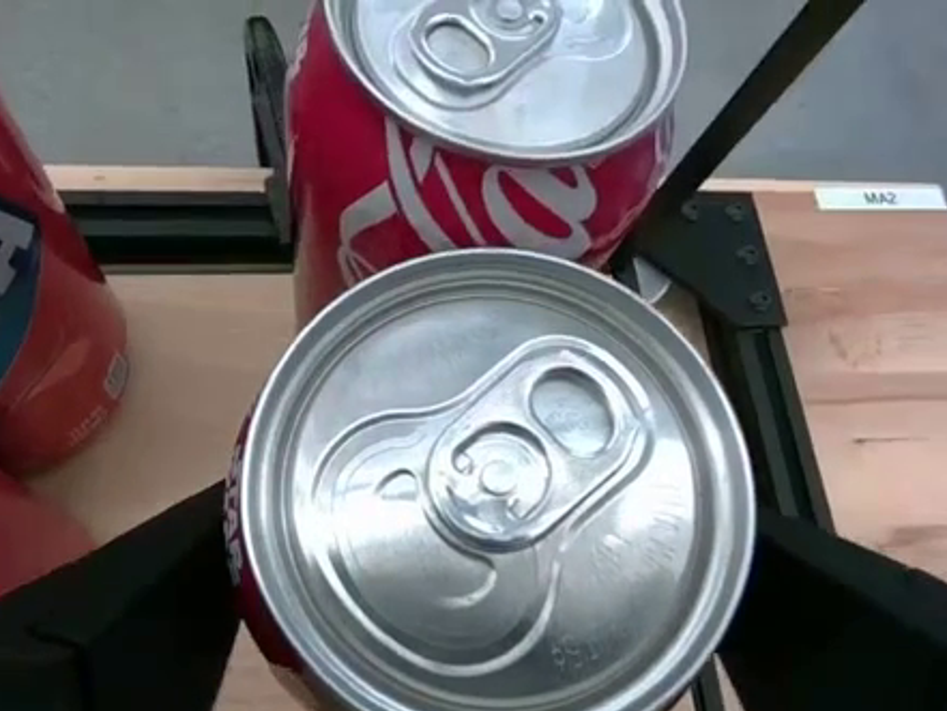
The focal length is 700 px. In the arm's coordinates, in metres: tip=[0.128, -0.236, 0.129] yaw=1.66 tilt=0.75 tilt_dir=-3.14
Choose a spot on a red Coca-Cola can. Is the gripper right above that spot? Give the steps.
Red Coca-Cola can: at (494, 495)
Where the gripper would land: (474, 510)
Gap right in the image ≈ -0.005 m, ignoring height (the point only appears right of the landing spot because of the viewpoint)
Gap up in the image ≈ -0.007 m, ignoring height (the point only appears above the landing spot because of the viewpoint)
Image right, in the arm's axes = (cos(yaw), sin(yaw)) = (cos(1.66), sin(1.66)) = (-0.089, 0.996)
Image up, in the arm's axes = (-sin(yaw), cos(yaw)) = (-0.996, -0.089)
Move = gap right × image right + gap up × image up = -0.005 × (-0.089, 0.996) + (-0.007) × (-0.996, -0.089) = (0.007, -0.004) m
New position = tip + move = (0.128, -0.236) + (0.007, -0.004) = (0.135, -0.240) m
Distance to move = √(0.007² + (-0.004)²) = 0.008 m
Lined up (within 0.02 m)? 0.008 < 0.02, so yes
